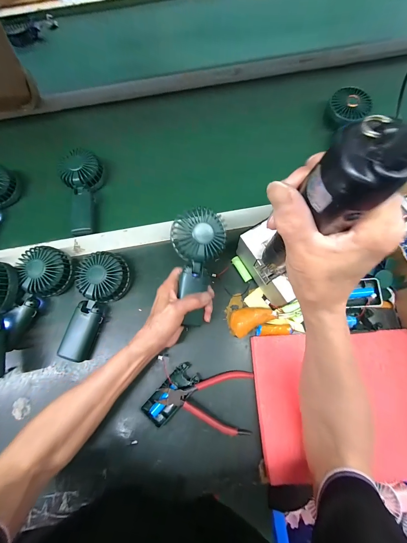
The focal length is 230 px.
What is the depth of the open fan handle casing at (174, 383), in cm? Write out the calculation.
Edge pixels: (191, 364), (146, 415)
Physical span across the line of sight ≈ 10.9 cm
Span in the image = √((191 − 146)² + (415 − 364)²) = 68 px
Distance from the camera = focal length × physical span ÷ span in the image = 230 × 10.9 ÷ 68 = 36.9 cm
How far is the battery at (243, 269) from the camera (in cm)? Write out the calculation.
Edge pixels: (233, 257), (249, 281)
Physical span across the line of sight ≈ 5.3 cm
Span in the image = √((249 − 233)² + (281 − 257)²) = 29 px
Distance from the camera = focal length × physical span ÷ span in the image = 230 × 5.3 ÷ 29 = 42.0 cm
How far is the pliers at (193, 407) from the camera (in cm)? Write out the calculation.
Edge pixels: (167, 378), (253, 378)
Physical span across the line of sight ≈ 13.6 cm
Span in the image = 253 − 167 = 86 px
Distance from the camera = focal length × physical span ÷ span in the image = 230 × 13.6 ÷ 86 = 36.4 cm
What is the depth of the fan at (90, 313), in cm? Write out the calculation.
Edge pixels: (107, 252), (82, 361)
Physical span across the line of sight ≈ 19.1 cm
Span in the image = √((107 − 82)² + (361 − 252)²) = 112 px
Distance from the camera = focal length × physical span ÷ span in the image = 230 × 19.1 ÷ 112 = 39.2 cm
